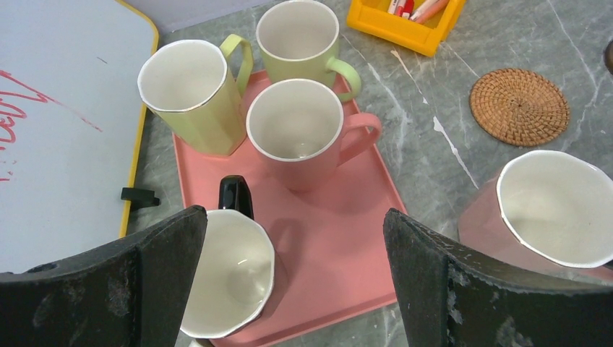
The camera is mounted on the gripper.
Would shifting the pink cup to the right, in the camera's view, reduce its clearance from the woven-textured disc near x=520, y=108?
yes
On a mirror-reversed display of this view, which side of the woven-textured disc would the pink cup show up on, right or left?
right
